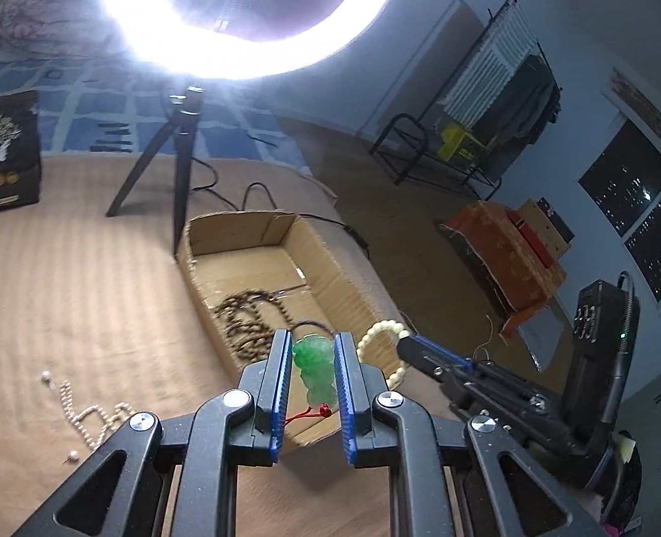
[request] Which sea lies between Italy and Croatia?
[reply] The Adriatic Sea lies between Italy and Croatia.
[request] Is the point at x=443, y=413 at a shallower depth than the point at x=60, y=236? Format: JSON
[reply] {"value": false}
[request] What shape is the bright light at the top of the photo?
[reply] The light is shaped like a ring.
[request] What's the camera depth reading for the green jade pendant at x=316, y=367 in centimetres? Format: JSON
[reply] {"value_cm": 11}
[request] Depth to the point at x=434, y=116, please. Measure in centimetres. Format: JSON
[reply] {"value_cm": 179}
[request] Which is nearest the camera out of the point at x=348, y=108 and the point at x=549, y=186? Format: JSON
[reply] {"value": "point at x=348, y=108"}
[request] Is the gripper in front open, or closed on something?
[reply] Closed on a green pendant
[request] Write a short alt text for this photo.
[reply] Robot gripper handling jewelry near a cardboard box
